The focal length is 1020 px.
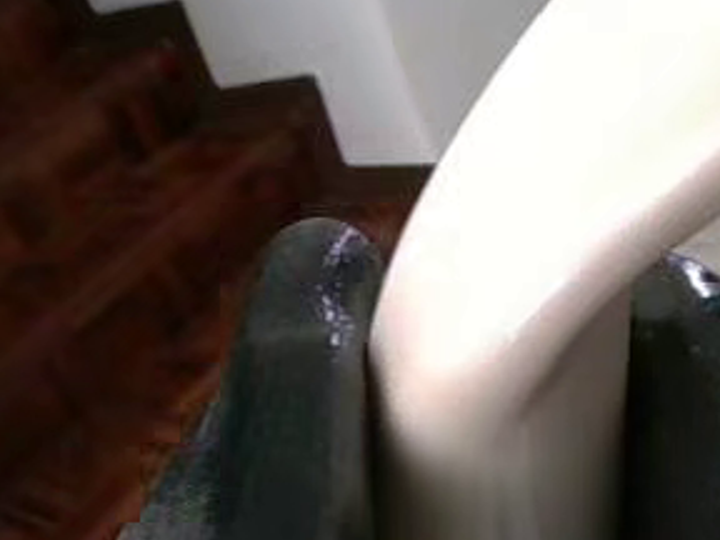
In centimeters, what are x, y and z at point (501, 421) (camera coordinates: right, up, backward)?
(0.9, -1.0, -6.5)

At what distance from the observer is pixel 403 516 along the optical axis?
2.73 inches

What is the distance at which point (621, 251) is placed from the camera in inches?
2.42

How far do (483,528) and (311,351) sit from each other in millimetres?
18

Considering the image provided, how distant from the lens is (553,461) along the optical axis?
7.0 centimetres

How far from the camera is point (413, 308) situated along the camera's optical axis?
66 mm

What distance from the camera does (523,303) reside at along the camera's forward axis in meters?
0.062

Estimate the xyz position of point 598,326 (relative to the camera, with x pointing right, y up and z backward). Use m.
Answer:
(0.016, -0.004, -0.065)

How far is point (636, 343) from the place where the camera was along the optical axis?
0.256ft

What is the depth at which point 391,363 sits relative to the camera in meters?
0.066

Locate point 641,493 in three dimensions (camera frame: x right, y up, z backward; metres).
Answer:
(0.022, -0.017, -0.077)

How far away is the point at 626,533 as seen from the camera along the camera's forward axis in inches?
3.23

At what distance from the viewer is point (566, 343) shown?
0.209 feet
